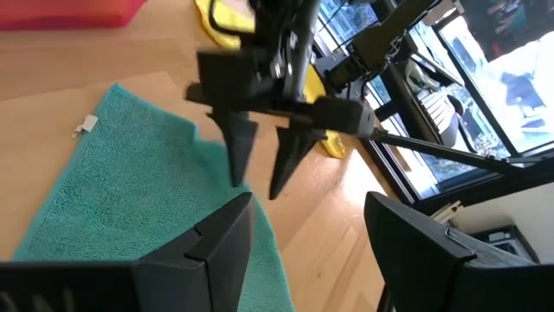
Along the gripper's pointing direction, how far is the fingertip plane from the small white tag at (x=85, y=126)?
Estimated 17.0 cm.
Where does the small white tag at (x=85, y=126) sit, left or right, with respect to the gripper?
Left, judging by the image.
